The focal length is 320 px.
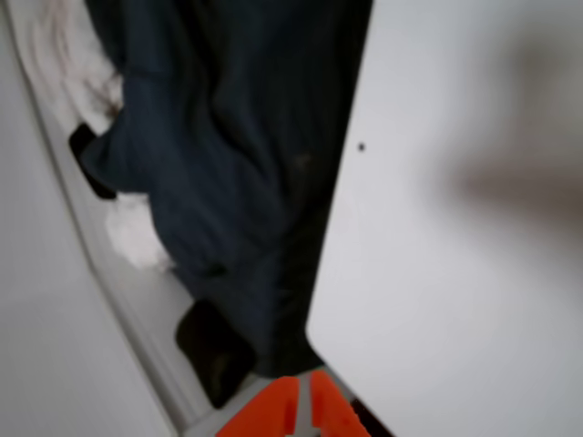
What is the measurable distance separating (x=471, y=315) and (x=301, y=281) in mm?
399

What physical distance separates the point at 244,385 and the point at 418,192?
2.561 feet

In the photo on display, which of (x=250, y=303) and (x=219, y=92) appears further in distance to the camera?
(x=250, y=303)

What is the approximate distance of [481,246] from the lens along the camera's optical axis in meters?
0.269

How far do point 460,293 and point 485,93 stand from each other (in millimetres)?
171

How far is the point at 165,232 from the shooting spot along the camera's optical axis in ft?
2.398

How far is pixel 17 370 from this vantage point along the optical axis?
107.8 cm

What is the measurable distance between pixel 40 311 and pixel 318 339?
1.377m

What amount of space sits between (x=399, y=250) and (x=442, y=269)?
0.046 m

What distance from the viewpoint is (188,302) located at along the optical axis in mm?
1226

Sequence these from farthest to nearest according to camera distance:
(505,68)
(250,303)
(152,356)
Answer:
(152,356)
(250,303)
(505,68)

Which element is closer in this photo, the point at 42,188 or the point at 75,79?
the point at 75,79

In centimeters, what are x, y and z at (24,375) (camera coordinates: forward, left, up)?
(105.9, 90.2, -51.7)

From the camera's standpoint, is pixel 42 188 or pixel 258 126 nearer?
pixel 258 126

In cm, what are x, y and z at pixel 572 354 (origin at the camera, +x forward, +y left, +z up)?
(23.2, -21.2, -9.8)

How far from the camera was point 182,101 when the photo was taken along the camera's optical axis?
501 millimetres

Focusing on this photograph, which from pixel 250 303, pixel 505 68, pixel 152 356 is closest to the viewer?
pixel 505 68

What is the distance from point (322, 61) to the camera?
0.410m

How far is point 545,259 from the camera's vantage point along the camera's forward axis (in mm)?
235

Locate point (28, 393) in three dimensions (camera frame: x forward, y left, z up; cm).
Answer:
(100.2, 84.2, -54.9)

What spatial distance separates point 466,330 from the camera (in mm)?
292

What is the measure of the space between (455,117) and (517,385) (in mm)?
229

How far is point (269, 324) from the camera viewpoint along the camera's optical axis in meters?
0.737
